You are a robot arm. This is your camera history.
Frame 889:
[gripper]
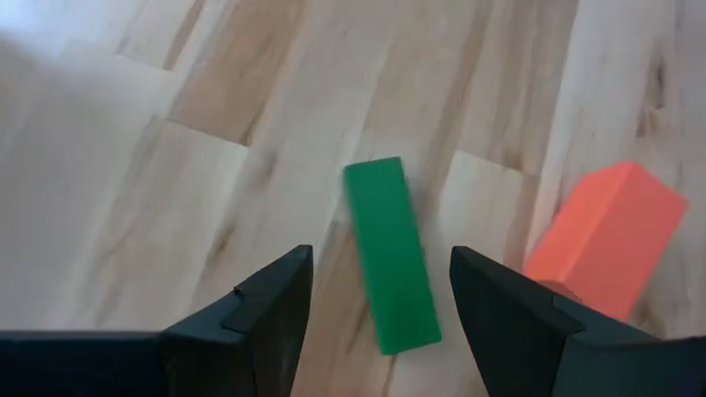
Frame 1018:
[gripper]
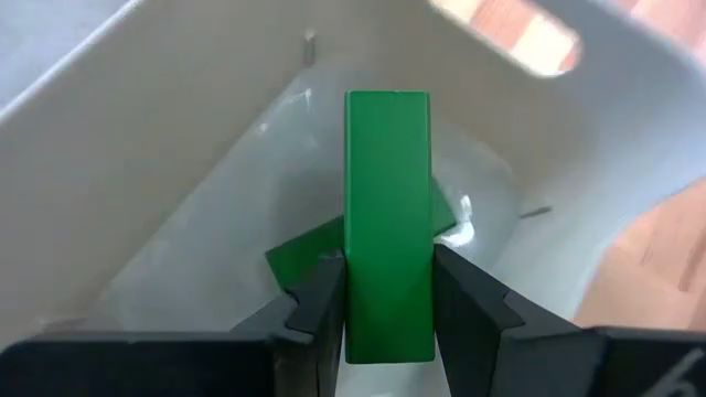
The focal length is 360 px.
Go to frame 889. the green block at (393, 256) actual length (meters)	0.075
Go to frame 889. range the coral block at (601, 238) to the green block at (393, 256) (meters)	0.079
